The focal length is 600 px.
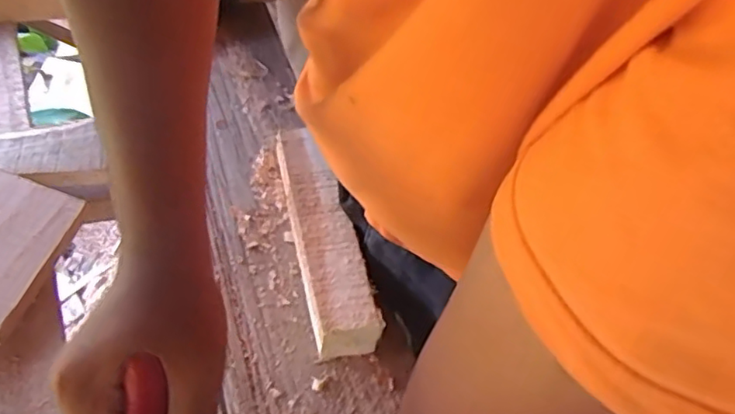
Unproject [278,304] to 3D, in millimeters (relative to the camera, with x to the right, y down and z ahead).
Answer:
(-78, 86, 516)

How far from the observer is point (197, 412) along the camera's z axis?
0.258 metres

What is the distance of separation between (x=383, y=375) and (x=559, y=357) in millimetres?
307

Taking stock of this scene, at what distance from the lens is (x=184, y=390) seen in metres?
0.259

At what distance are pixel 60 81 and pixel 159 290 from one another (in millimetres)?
1713

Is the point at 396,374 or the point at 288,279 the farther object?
the point at 288,279

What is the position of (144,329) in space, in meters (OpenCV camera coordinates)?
(-0.102, 0.056, 0.263)

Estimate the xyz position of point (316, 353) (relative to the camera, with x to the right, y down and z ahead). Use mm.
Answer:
(-43, 121, 488)

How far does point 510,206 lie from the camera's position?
20.7 cm

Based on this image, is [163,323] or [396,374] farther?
[396,374]

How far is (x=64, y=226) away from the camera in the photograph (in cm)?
48.6

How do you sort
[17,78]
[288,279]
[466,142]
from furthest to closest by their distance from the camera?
1. [17,78]
2. [288,279]
3. [466,142]

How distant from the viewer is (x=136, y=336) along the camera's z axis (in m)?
0.261

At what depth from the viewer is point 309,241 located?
51.5cm

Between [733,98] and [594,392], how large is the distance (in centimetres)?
9.8

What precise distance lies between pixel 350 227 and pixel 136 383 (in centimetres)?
29.4

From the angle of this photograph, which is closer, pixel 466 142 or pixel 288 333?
pixel 466 142

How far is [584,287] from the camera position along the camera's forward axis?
17.8cm

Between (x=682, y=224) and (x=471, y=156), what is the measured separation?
0.302 ft

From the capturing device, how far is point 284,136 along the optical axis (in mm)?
601

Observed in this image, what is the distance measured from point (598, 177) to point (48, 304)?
17.79 inches

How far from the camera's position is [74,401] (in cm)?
25.0

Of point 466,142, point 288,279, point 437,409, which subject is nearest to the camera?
point 466,142
